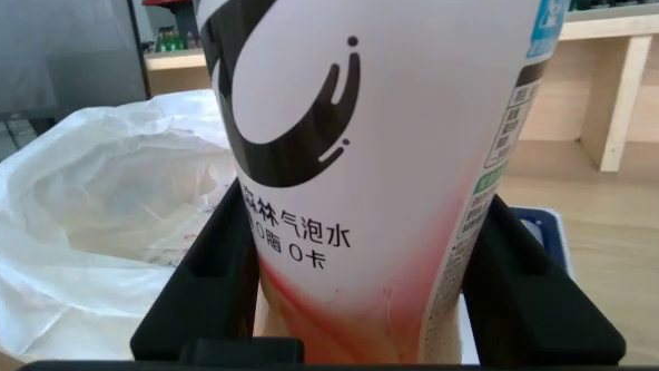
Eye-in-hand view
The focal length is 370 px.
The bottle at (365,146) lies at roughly 61 millimetres from the camera.
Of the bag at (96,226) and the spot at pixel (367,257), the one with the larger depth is the bag at (96,226).
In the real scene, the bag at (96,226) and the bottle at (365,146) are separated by 461 millimetres, point to point.
